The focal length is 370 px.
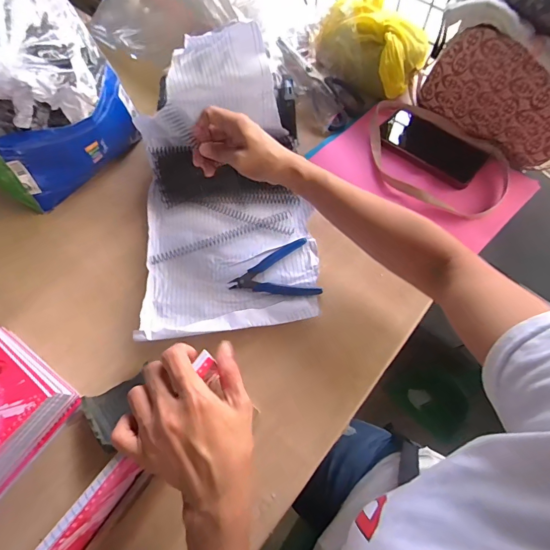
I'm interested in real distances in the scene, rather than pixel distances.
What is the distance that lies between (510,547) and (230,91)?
52.8cm

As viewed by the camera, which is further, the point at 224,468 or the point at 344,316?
the point at 344,316

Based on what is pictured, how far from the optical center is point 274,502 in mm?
411

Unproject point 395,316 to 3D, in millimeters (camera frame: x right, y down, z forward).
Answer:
(162, 56, 502)

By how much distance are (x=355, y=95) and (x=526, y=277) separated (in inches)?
23.65

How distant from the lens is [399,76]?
580 mm

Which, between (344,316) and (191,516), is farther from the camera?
(344,316)

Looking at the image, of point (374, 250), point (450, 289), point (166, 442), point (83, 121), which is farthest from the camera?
point (83, 121)

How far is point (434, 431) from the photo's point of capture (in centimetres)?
132.2

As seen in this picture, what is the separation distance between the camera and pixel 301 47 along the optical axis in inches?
24.94

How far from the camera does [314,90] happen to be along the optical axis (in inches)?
24.40

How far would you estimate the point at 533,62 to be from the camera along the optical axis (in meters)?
0.481

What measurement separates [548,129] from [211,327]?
539mm

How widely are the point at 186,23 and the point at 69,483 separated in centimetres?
76.1

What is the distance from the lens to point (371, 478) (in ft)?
1.703

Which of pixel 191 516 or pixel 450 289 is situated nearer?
pixel 191 516

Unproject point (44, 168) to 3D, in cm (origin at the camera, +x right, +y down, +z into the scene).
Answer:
(-31.3, -14.5, 50.9)

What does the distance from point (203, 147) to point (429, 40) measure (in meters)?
0.461

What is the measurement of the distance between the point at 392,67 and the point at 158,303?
0.495m

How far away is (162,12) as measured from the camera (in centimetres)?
69.8

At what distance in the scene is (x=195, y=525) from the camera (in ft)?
0.906

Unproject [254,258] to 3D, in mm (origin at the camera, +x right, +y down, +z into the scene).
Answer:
(-29, -23, 527)

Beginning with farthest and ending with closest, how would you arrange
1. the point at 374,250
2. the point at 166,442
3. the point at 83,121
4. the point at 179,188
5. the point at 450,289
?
1. the point at 179,188
2. the point at 83,121
3. the point at 374,250
4. the point at 450,289
5. the point at 166,442
